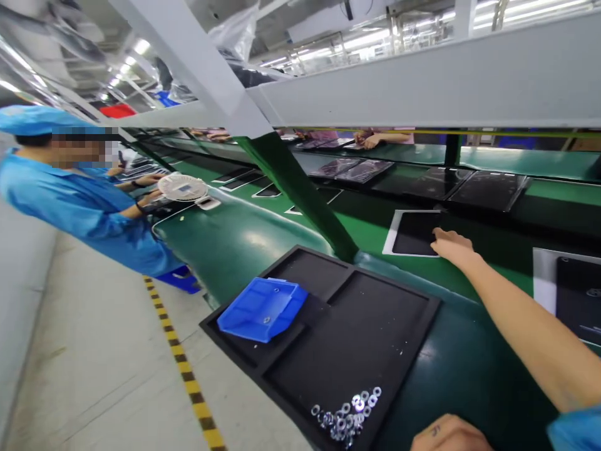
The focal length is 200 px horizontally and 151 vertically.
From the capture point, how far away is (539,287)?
0.241m

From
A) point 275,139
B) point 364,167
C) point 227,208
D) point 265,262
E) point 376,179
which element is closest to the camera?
point 275,139

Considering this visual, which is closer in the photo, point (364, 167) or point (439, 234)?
point (439, 234)

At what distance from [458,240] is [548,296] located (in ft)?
0.734

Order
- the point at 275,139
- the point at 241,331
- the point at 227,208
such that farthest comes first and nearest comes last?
the point at 227,208
the point at 241,331
the point at 275,139

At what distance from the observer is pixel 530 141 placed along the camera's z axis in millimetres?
1183

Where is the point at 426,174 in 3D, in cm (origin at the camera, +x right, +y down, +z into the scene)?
(47.1, -27.8, 66.1)

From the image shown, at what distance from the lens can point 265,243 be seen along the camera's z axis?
75.2 cm

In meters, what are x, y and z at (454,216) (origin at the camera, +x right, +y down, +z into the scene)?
(0.424, -0.034, 0.454)

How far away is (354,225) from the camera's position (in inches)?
25.23

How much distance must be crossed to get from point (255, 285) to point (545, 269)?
2.161 ft

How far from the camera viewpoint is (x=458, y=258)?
0.301 metres

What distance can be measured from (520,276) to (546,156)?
2.249 metres

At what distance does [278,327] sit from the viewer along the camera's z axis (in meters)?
0.439

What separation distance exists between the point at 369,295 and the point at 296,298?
15.4 cm

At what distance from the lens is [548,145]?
1.068m

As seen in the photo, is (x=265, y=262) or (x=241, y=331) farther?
(x=265, y=262)

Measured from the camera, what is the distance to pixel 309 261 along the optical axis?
1.874 feet

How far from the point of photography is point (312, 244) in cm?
62.6

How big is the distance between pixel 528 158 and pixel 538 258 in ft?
7.189

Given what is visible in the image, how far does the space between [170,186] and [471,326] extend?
1308 mm

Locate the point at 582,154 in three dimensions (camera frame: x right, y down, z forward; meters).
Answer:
(2.370, -0.862, 0.882)
